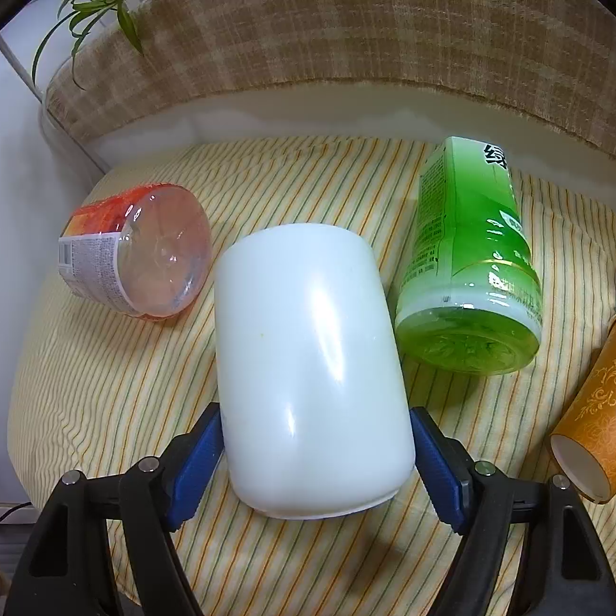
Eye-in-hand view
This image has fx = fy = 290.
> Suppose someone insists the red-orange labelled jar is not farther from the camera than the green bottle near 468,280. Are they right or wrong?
Wrong.
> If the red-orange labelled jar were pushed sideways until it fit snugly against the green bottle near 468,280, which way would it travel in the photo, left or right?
Right.
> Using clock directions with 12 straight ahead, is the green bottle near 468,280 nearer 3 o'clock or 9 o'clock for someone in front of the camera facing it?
9 o'clock.
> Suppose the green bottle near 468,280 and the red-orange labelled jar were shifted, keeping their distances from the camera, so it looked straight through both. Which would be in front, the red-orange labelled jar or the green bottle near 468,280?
The green bottle.
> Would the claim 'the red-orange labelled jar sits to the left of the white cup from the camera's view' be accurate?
Yes.
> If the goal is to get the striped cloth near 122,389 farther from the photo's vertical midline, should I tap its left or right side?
Right.
